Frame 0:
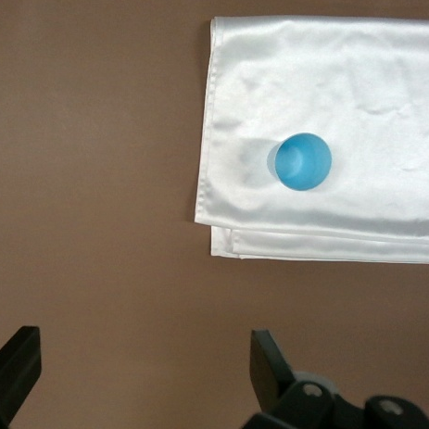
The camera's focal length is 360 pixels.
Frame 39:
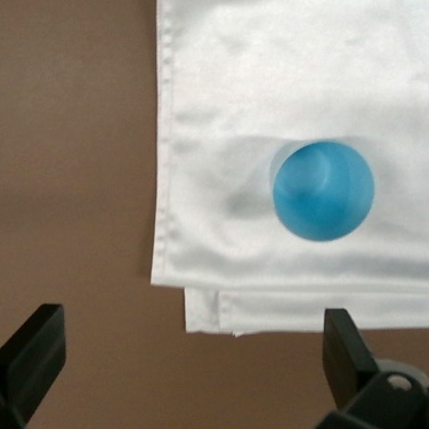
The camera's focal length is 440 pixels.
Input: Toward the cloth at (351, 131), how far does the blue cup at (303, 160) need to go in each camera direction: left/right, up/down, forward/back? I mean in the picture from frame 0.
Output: 0.102 m to the right, then 0.054 m up, then 0.075 m forward
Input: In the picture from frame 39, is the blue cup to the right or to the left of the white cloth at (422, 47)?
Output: Left
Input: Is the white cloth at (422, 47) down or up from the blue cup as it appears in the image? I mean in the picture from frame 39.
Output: Up
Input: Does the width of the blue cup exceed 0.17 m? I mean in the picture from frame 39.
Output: Nope
